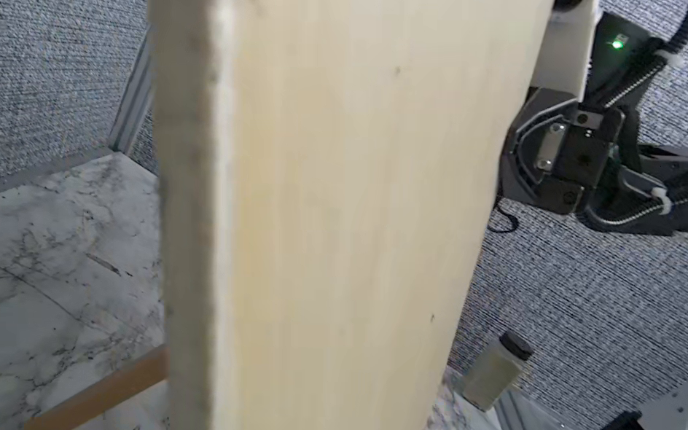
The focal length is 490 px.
- Can you tell how far point 603,222 is from the camera? Answer in inches. Leave out the unit.
= 16.9
- What's the depth of point 106,100 in this frame? Answer in inches. Leave out the unit.
= 27.9
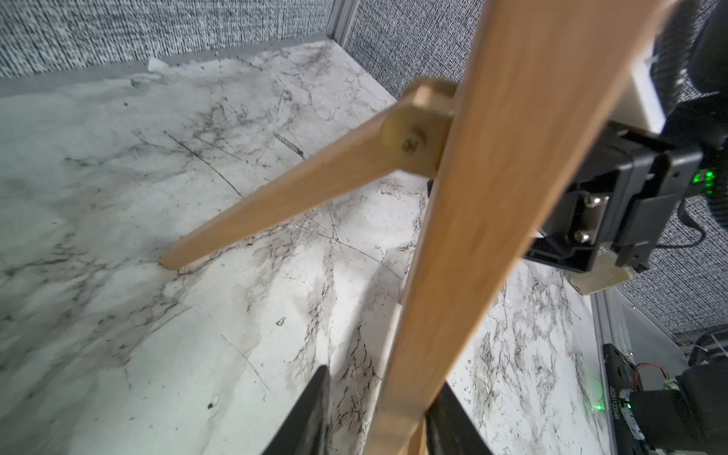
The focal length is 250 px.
- Can you tell how far point 92,438 is from the camera? Answer in inches. Leave out the unit.
= 5.5
- What's the depth of point 540,335 in this frame? Answer in inches. Leave out the unit.
= 14.4
